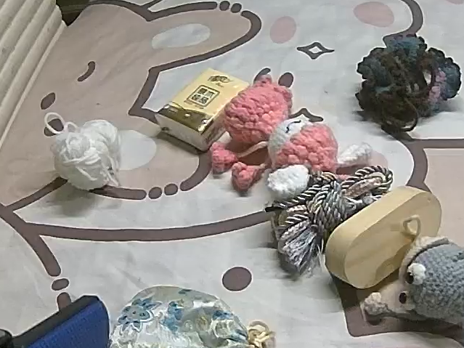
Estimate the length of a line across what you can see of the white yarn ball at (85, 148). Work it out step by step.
Real size ~ 5.6 cm
Edges: (81, 124), (93, 189)
Size in the image = sqrt((93 - 81)**2 + (189 - 124)**2) = 66 px
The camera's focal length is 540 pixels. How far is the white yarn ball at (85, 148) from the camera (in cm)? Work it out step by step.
Depth = focal length * real size / size in the image = 540 * 5.6 / 66 = 45.8 cm
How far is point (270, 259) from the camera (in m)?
0.400
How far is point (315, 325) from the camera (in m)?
0.363
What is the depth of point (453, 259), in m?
0.334
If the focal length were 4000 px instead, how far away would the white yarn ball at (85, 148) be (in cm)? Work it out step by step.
Depth = focal length * real size / size in the image = 4000 * 5.6 / 66 = 339.4 cm
